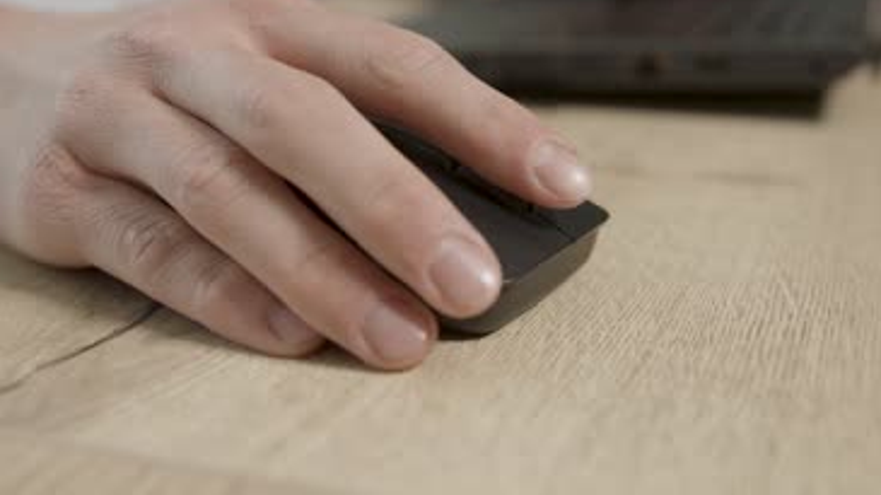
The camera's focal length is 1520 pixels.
> Camera distance of pixel [556, 170]?
(a) 59cm (b) 36cm
b
> how far between pixel [92, 356] and the wireless mouse seen at [508, 233]
(a) 10cm (b) 4cm (c) 17cm (d) 6cm
a
> How far does the camera sit from the wireless mouse seen at [508, 233]?
(a) 24cm (b) 54cm (c) 36cm
c
> Quick one: depth of pixel [76, 191]?
(a) 38cm (b) 116cm (c) 66cm (d) 22cm
a
> Between pixel [76, 191] and pixel [556, 170], what's the distance?
(a) 12cm (b) 8cm
a
